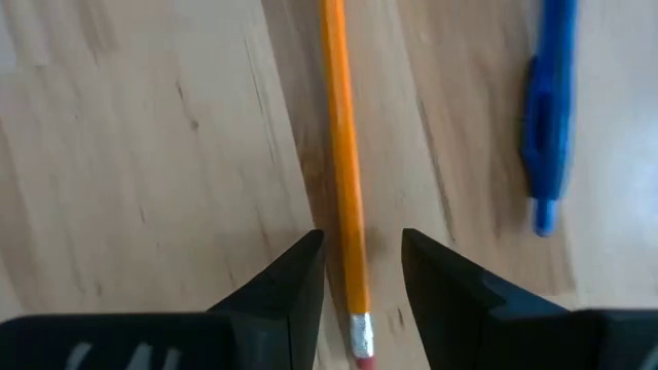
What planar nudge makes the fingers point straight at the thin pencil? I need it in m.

left 0.008 metres, then up 0.019 metres

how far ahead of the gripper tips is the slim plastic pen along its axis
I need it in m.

0.016 metres

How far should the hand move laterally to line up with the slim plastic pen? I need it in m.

right 0.059 metres

